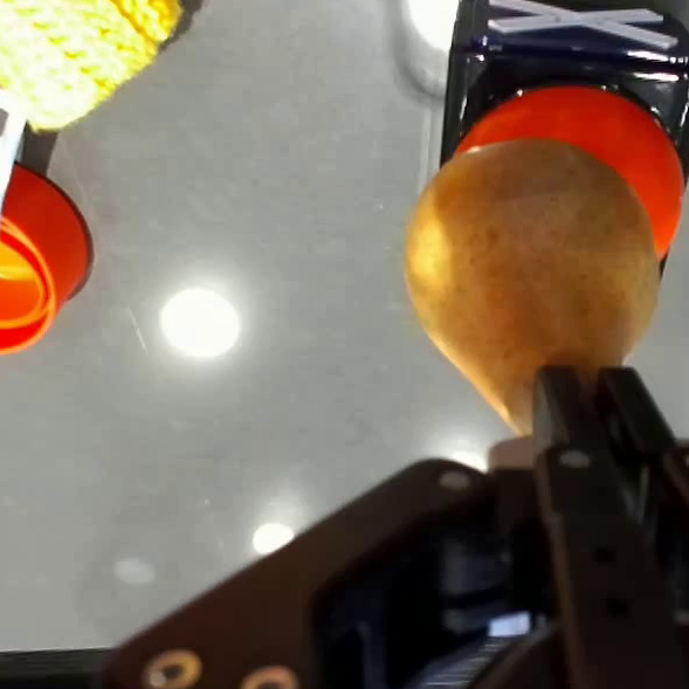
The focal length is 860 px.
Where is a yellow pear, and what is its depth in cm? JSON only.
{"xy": [529, 233], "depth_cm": 18.1}
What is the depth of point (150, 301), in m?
0.469
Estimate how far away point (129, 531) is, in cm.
57.9
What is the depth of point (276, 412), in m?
0.510
